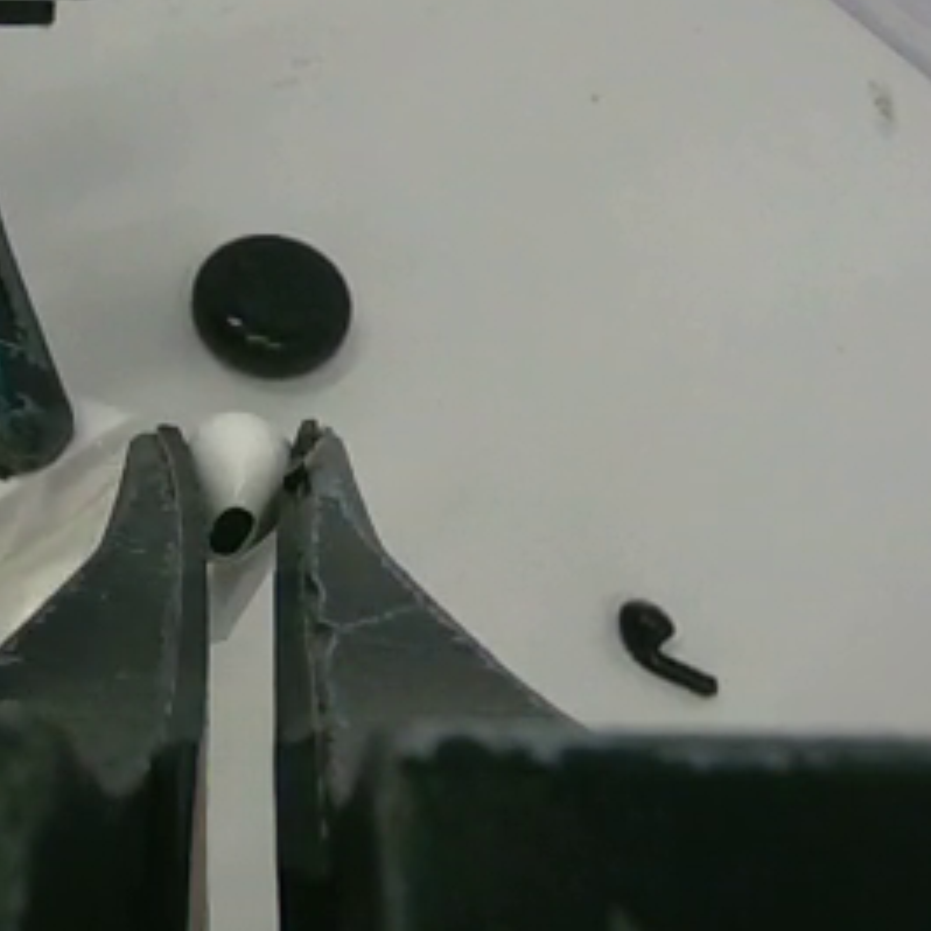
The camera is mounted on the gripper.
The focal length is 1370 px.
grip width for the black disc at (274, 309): 5 centimeters
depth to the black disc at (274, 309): 41 centimeters
